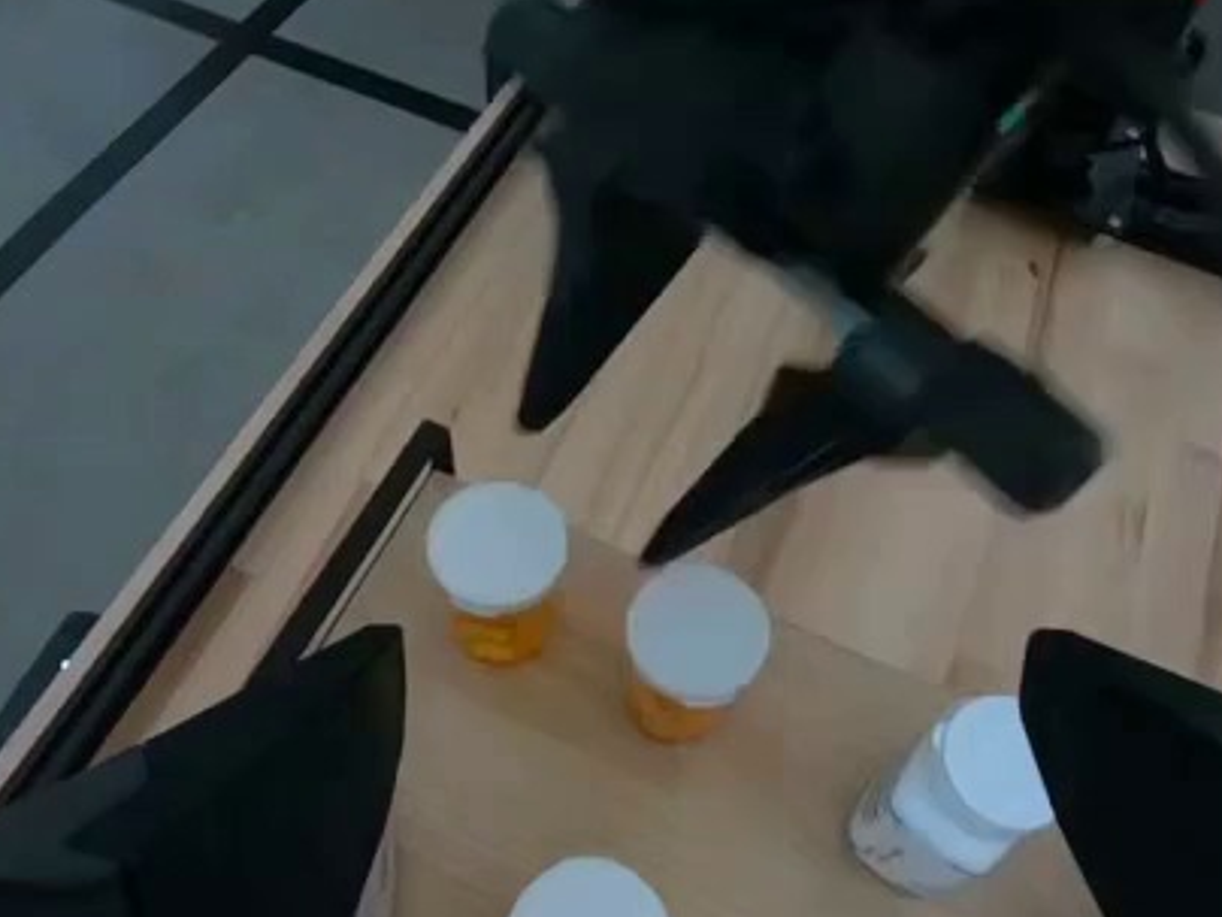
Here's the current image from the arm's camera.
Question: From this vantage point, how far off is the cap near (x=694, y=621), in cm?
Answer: about 31.3 cm

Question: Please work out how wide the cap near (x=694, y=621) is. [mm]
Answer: about 44 mm

